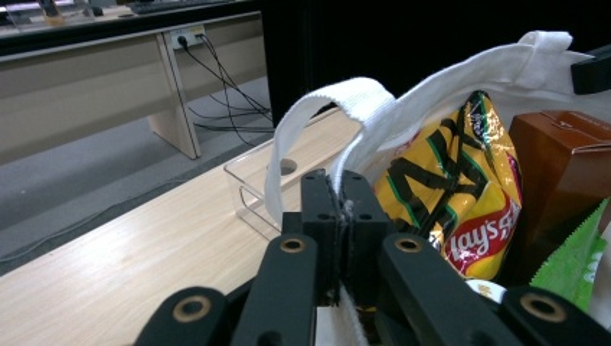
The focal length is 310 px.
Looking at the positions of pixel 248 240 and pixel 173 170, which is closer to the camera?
pixel 248 240

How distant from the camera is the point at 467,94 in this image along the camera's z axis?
0.685 feet

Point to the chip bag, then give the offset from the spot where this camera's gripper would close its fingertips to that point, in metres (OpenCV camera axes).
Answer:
(460,195), offset (0.085, 0.006, 0.076)

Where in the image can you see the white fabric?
[352,156]

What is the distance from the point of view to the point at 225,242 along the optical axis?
38.1 centimetres

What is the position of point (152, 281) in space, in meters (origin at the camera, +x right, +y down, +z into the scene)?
(-0.167, 0.118, 0.339)

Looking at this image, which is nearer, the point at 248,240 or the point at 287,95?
the point at 248,240

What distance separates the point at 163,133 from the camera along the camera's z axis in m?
1.919

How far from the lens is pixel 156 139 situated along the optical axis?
6.498 ft

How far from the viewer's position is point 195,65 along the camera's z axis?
1.531 metres

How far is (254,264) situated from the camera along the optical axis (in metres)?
0.353

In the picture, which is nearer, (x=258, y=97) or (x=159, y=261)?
(x=159, y=261)

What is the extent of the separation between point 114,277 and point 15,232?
4.663 feet

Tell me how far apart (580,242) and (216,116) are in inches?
85.84

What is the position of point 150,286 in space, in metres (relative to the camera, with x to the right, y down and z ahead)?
(-0.166, 0.121, 0.334)

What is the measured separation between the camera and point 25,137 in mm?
1185

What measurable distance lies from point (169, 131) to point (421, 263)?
6.471 feet

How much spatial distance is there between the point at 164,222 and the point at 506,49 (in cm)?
40.8

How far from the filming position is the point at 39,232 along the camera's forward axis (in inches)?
51.90
